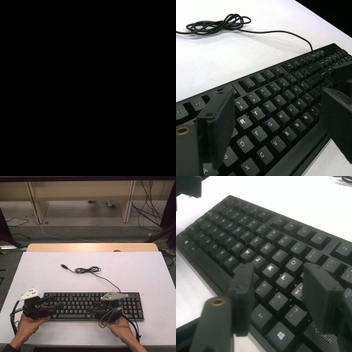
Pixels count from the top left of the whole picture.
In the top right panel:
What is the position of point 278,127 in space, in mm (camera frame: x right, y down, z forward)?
(16, 43, 173)

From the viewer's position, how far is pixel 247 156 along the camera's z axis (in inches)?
5.75

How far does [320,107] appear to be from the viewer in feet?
0.71

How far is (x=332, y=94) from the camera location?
89 mm

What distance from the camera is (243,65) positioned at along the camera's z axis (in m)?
0.26

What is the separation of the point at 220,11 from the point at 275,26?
134mm

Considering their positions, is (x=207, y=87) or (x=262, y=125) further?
(x=207, y=87)

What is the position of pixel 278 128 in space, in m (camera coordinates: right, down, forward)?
(0.016, 0.044, 0.173)

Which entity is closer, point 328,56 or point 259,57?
point 259,57

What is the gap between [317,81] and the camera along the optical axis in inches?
9.98

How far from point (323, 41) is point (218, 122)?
42.4 cm

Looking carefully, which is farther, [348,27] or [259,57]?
[348,27]

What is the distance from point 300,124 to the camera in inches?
7.31

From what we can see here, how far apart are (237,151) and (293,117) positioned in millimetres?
79

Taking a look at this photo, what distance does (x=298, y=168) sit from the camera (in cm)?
15.5

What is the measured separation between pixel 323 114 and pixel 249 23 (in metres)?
0.32

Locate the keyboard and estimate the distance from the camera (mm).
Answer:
(286,88), 222 mm

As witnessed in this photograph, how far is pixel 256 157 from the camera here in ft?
0.48
